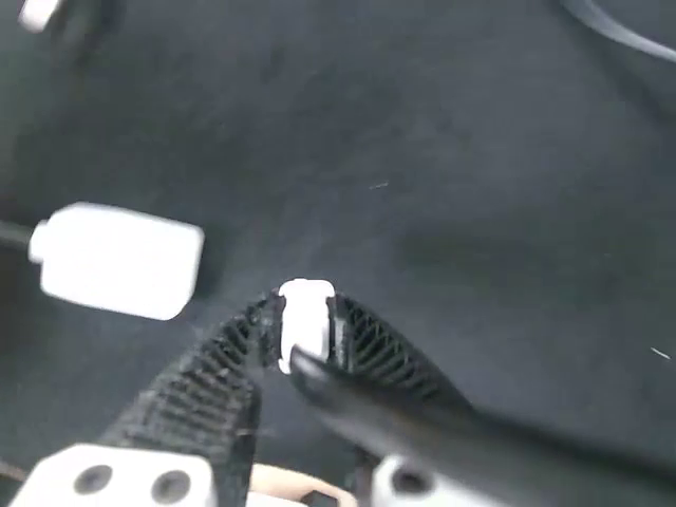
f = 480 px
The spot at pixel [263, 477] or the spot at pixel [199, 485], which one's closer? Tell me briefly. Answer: The spot at pixel [199, 485], it seems.
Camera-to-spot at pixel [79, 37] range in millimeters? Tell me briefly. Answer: Around 163 millimetres.
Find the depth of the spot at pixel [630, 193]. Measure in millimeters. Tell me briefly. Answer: Maybe 183 millimetres.
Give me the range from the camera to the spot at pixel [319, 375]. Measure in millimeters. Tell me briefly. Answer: Roughly 97 millimetres from the viewpoint.
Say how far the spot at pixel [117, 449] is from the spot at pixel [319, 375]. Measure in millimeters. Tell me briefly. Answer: That's roughly 38 millimetres.
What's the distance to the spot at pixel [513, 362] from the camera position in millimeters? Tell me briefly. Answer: The depth is 199 millimetres.
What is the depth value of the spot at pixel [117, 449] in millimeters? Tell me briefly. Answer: I'd say 80 millimetres.
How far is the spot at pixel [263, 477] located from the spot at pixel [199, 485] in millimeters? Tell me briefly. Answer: 149 millimetres or so.
